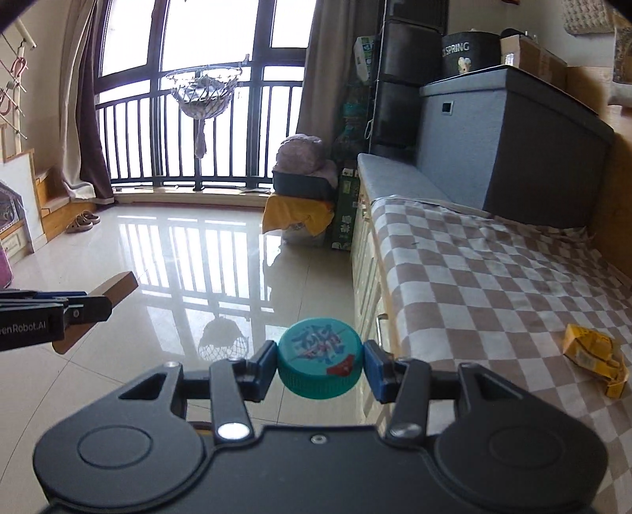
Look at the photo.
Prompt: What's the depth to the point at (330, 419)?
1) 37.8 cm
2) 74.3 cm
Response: 2

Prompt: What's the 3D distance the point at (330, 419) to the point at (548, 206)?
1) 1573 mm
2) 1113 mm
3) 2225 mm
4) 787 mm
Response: 4

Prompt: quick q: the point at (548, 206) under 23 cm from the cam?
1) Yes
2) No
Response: 2

